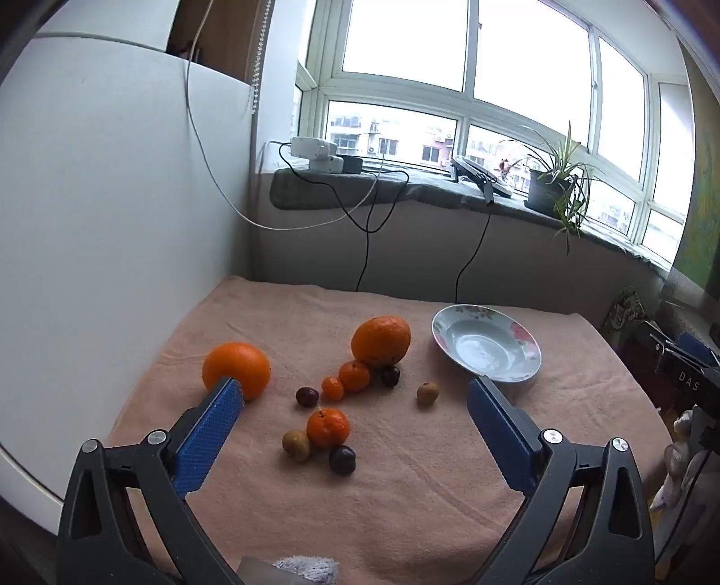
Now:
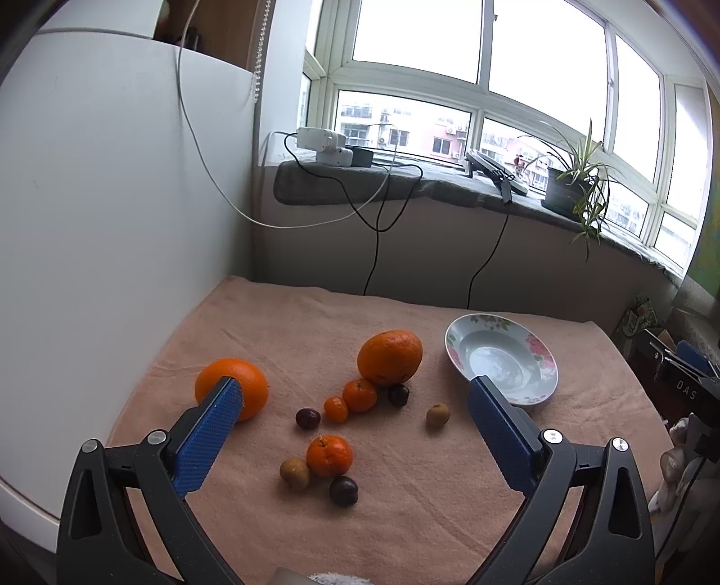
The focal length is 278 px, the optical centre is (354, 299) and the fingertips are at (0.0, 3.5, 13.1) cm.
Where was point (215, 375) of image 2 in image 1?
[222, 358]
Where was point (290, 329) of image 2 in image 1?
[290, 321]
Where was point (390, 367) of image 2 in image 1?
[381, 347]
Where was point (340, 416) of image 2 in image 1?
[337, 394]
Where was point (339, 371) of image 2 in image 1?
[336, 356]
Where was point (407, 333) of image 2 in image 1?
[396, 317]
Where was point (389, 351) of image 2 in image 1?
[380, 333]
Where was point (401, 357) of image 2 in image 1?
[391, 338]
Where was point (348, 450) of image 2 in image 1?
[346, 421]
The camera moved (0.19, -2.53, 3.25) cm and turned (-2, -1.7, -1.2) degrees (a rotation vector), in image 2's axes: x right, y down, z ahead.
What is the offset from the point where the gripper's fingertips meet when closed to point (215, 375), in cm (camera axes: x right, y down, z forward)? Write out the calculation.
In image 1: (222, 358)
Lens distortion: too large to triangulate
Estimated depth ≈ 22.9 cm
Right of the camera ≈ -13.1 cm
Down from the camera ≈ 7.1 cm
Offset = (right, down, depth) − fingertips = (-13.1, 7.1, 22.9) − (0.0, 3.5, 13.1) = (-13.1, 3.6, 9.8) cm
Between the fingers? no
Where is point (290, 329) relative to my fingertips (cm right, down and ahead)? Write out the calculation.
In image 1: (290, 321)
Lens distortion: small
Corrected for the turn = (290, 321) rotated by (2, 1.7, 1.2) degrees = (298, 310)
Disparity in y = 310 − 329 = -19 px
Pixels from centre = 310 − 299 = 11 px
Depth = (focal length × move down − pixels from centre × move ahead) ÷ disparity = (278 × (-2.53) − 11 × 3.25) ÷ (-19) = (-703.34 − 35.75) ÷ (-19) = -739.09 ÷ (-19) = 38.9 cm
Right of the camera ≈ -9.2 cm
Down from the camera ≈ 4.3 cm
Offset = (right, down, depth) − fingertips = (-9.2, 4.3, 38.9) − (0.0, 3.5, 13.1) = (-9.2, 0.8, 25.8) cm
Between the fingers? no
